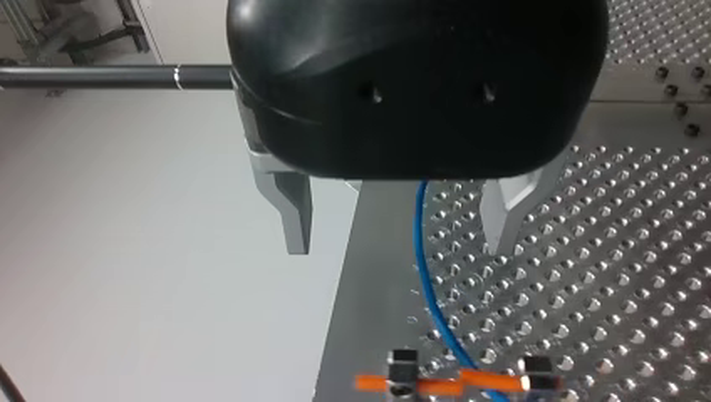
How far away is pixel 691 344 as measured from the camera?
27.7cm

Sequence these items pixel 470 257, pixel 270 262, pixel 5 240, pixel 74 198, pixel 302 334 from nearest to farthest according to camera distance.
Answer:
pixel 470 257 < pixel 302 334 < pixel 270 262 < pixel 5 240 < pixel 74 198

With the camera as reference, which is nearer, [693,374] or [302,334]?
[693,374]

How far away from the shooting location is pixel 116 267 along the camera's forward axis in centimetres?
126.2

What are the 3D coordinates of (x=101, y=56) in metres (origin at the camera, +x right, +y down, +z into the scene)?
(-1.032, -0.640, 2.034)

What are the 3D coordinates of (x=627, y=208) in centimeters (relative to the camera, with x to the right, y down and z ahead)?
(18.3, -0.6, 35.2)

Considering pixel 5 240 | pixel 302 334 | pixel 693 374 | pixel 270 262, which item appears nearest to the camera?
pixel 693 374

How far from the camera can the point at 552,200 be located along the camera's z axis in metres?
0.37

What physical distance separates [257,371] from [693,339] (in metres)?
0.87

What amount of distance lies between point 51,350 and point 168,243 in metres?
0.35

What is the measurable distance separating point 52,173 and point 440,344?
1622mm

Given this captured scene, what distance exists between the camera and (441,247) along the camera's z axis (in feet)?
1.12

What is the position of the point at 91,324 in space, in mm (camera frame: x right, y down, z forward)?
(-602, 240, 1142)

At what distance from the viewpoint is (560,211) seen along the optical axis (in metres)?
0.35

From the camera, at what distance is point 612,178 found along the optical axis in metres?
0.37

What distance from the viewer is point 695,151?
38.7 centimetres

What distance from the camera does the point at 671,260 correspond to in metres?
0.32

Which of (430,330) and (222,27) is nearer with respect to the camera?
(430,330)

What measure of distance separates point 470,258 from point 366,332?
87mm

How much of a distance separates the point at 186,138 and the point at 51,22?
806mm

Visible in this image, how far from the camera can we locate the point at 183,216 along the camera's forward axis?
1.37 m

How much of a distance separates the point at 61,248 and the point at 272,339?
26.23 inches

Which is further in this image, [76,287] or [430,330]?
[76,287]
